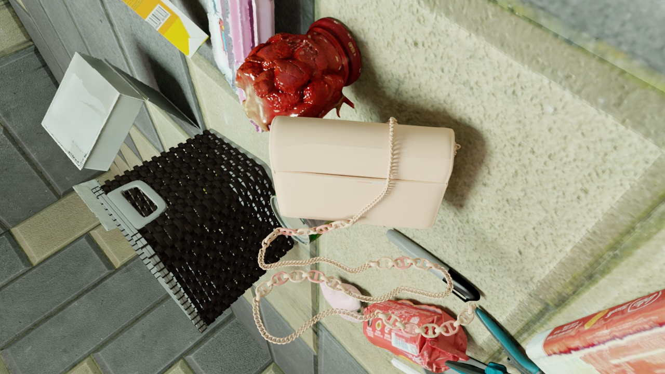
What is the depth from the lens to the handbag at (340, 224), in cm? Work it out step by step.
Edges: (393, 117), (393, 329)
True size across the line of sight ≈ 18.0 cm
Apparent size = 329 - 117 = 212 px
Focal length ≈ 480 px
Distance = focal length × true size / apparent size = 480 × 18.0 / 212 = 40.8 cm
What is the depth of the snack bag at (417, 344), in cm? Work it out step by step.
Edges: (363, 311), (469, 359)
True size across the line of sight ≈ 16.3 cm
Apparent size = √((469 - 363)² + (359 - 311)²) = 116 px
Distance = focal length × true size / apparent size = 480 × 16.3 / 116 = 67.4 cm
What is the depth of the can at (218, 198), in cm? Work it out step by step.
Edges: (216, 176), (216, 218)
True size across the line of sight ≈ 9.8 cm
Apparent size = 218 - 176 = 42 px
Distance = focal length × true size / apparent size = 480 × 9.8 / 42 = 112.0 cm
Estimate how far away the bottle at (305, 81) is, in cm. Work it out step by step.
Edges: (236, 87), (357, 45)
True size across the line of sight ≈ 12.2 cm
Apparent size = √((357 - 236)² + (87 - 45)²) = 128 px
Distance = focal length × true size / apparent size = 480 × 12.2 / 128 = 45.8 cm
